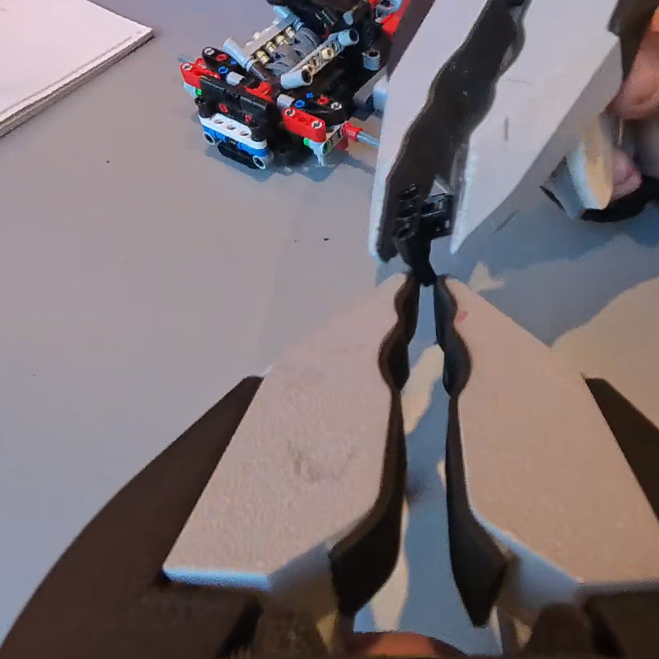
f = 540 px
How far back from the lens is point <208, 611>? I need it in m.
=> 0.065 meters
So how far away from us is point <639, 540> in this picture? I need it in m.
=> 0.062 meters
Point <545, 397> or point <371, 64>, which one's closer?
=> point <545, 397>
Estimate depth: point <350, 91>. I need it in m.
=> 0.300 meters
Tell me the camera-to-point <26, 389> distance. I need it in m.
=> 0.236 meters
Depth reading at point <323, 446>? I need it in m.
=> 0.083 meters
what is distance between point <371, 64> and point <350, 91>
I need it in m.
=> 0.019 meters
